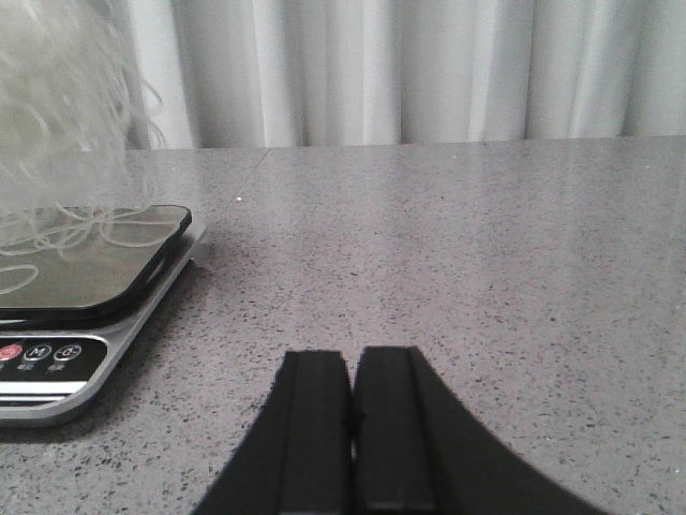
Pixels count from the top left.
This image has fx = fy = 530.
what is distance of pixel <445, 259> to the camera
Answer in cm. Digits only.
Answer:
38.0
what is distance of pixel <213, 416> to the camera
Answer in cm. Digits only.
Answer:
24.4
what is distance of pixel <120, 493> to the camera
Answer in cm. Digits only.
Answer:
20.9
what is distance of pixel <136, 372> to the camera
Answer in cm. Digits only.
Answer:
27.5
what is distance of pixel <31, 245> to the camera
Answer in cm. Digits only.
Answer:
33.7
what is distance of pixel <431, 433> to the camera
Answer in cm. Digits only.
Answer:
7.8
